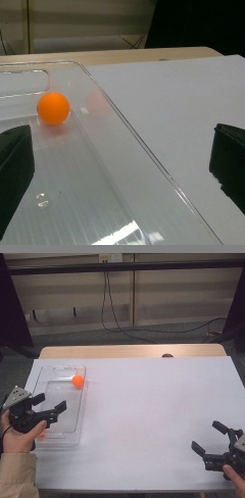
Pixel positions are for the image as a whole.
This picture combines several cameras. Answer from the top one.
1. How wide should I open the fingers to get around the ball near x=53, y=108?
1.6 in
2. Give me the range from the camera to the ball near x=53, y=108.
10.3 in
